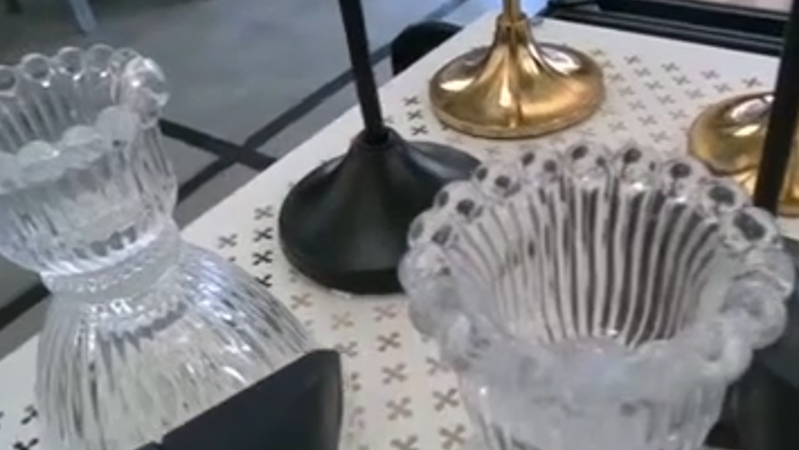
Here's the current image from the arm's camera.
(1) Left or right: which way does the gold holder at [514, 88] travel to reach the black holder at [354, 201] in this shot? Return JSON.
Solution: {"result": "left"}
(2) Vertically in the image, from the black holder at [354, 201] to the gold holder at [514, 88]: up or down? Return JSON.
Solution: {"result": "up"}
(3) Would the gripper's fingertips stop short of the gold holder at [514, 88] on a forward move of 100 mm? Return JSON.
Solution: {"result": true}
